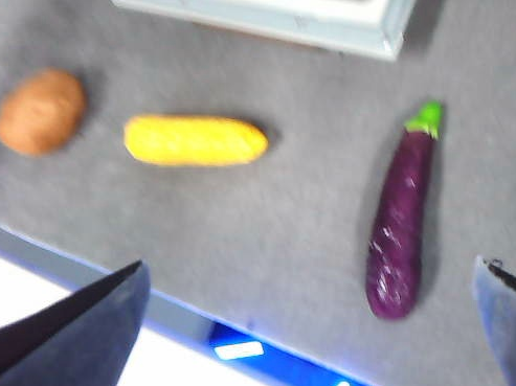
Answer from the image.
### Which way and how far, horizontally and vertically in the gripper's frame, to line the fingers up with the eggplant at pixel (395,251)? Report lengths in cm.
5.4 cm right; 9.4 cm down

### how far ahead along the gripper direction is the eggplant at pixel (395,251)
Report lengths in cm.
18.8 cm

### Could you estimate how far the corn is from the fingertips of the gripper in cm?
32.1 cm

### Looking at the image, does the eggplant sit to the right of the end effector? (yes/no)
yes

